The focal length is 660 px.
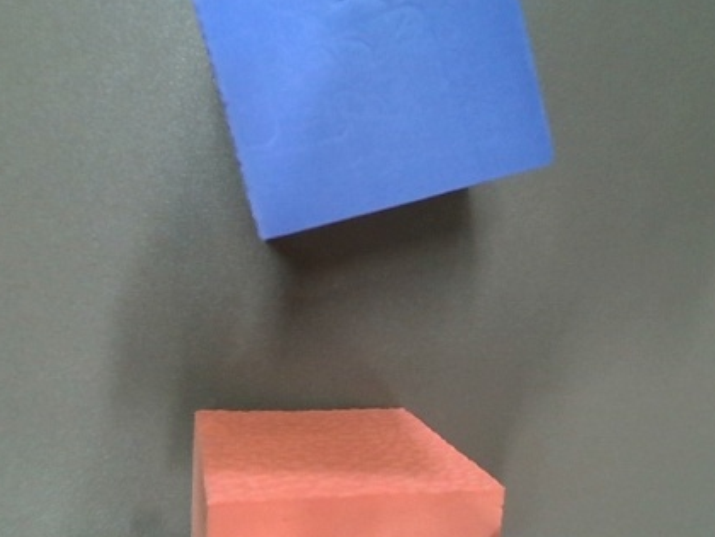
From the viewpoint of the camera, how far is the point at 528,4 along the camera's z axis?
0.617 feet

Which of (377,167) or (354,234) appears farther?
(354,234)

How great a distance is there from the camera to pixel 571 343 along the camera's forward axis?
0.193 meters

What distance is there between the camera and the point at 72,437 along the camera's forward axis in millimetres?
178

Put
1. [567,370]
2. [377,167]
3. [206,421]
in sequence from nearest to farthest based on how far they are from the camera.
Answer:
[377,167]
[206,421]
[567,370]

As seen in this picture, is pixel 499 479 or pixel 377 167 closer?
pixel 377 167

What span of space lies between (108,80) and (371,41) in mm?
86

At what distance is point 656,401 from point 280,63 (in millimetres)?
149

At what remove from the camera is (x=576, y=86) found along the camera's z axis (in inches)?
7.50

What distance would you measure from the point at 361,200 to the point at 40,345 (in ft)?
0.349

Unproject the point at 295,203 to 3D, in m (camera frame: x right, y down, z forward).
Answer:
(-0.012, -0.012, 0.126)

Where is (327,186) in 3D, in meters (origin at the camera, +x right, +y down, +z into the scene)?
(-0.006, -0.015, 0.126)

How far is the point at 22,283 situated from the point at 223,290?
54mm

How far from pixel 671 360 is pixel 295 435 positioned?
0.115 meters

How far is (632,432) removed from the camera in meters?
0.197

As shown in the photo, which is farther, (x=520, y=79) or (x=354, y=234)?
(x=354, y=234)

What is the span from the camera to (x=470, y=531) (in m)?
0.135

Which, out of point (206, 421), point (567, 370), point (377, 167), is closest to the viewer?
point (377, 167)

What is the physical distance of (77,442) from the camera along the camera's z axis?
0.585 feet

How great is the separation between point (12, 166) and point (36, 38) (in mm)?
34

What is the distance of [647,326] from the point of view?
7.71 inches

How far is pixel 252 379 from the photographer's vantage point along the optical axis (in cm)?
18.3

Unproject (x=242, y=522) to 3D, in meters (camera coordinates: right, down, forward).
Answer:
(-0.022, 0.049, 0.125)
